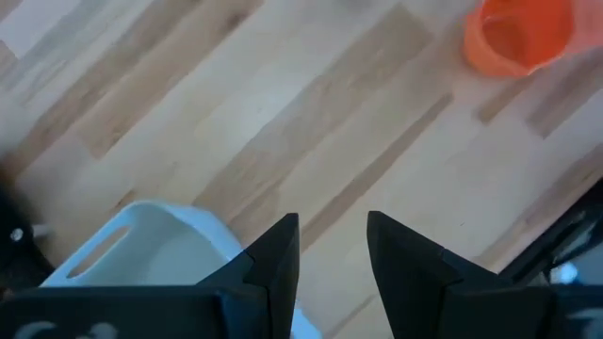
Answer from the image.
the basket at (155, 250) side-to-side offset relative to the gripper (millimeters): left 155
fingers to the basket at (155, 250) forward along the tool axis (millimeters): 155
